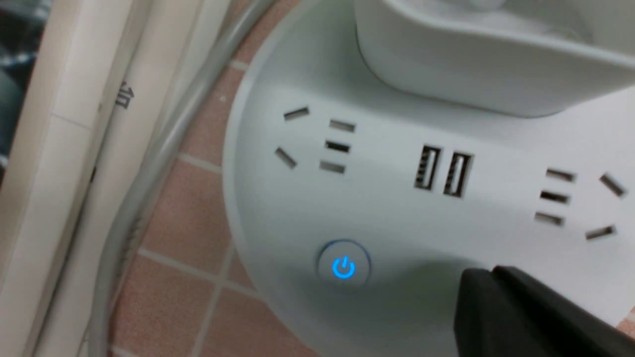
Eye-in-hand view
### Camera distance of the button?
0.130 m.

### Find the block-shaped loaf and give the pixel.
No block-shaped loaf in this image.

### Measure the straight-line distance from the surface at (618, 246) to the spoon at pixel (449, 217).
No spoon in this image.

